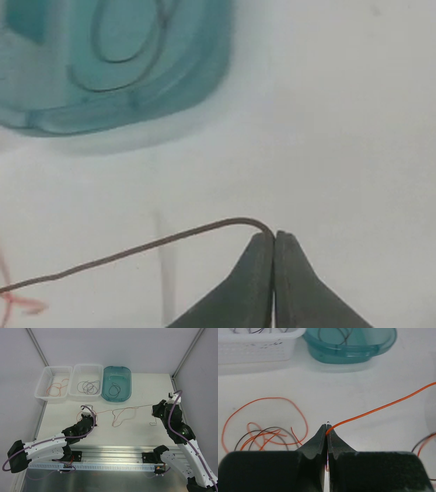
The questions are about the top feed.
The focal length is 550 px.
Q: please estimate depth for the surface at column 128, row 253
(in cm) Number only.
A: 48.3
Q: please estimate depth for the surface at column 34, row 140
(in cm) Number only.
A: 57.6
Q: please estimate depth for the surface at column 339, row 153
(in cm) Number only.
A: 42.7
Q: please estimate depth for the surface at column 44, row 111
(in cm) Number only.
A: 46.3
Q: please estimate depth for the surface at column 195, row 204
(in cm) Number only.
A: 47.0
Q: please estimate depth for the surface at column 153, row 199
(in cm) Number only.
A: 49.0
